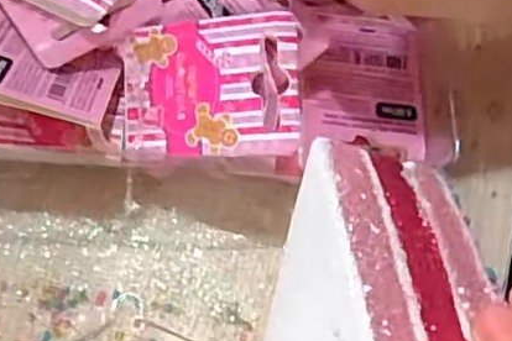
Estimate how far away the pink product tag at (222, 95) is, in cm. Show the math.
Opposite edges: (123, 85), (300, 85)
Physical size: about 5.7 cm
Apparent size = 300 - 123 = 177 px
Focal length: about 700 px
Depth = focal length * physical size / apparent size = 700 * 5.7 / 177 = 22.5 cm
